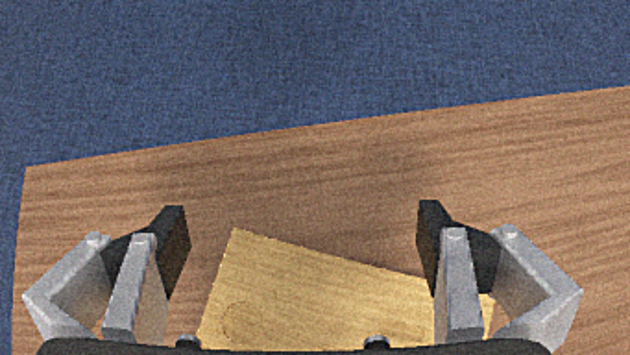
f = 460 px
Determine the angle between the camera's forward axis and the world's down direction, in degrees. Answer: roughly 22°
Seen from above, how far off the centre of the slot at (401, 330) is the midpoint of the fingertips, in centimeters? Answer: roughly 5 centimeters
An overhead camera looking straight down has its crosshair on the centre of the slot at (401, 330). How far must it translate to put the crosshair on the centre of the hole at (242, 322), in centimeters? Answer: roughly 8 centimeters
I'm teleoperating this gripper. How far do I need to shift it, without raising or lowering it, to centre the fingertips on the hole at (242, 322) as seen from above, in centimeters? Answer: roughly 5 centimeters
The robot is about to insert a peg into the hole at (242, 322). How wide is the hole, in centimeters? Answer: roughly 2 centimeters
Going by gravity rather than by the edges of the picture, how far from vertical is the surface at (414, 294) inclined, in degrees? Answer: roughly 90°
